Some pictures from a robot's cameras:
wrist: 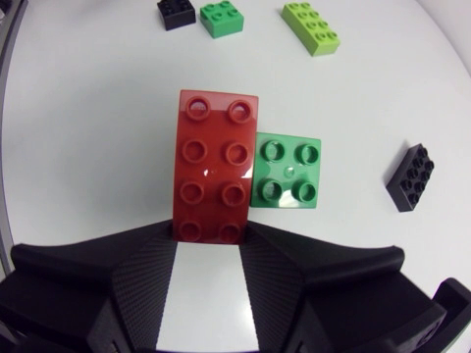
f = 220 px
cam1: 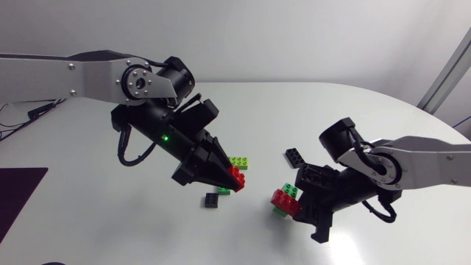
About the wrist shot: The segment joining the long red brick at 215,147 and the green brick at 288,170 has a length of 33 millimetres.
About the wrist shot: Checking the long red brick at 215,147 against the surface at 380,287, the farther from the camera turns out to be the long red brick at 215,147.
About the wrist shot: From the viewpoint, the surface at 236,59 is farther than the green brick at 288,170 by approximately 84 millimetres.
